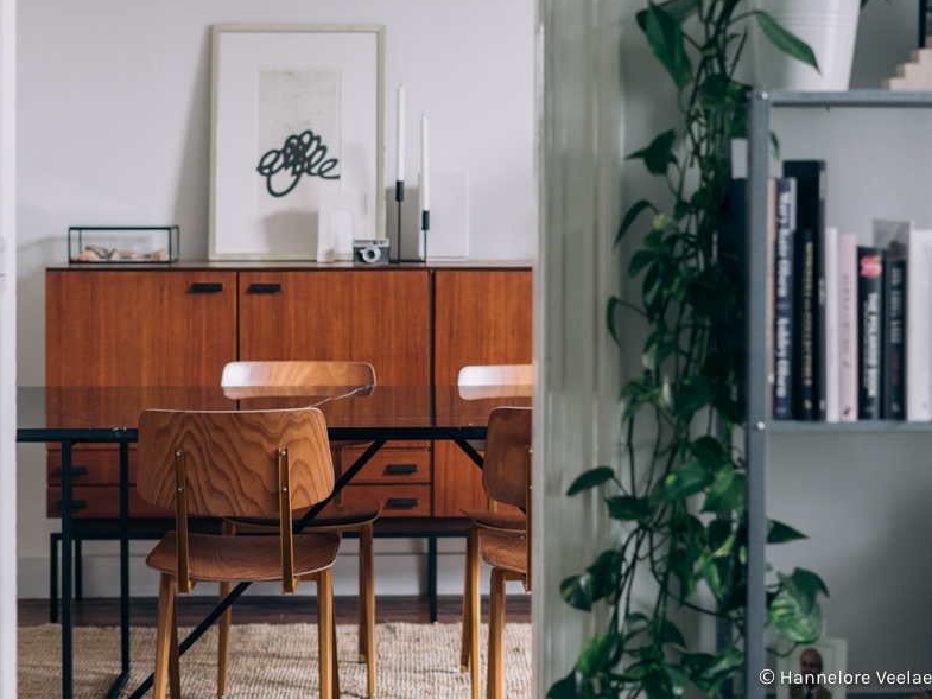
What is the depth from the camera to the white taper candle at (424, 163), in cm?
409.0
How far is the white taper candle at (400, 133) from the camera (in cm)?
407.0
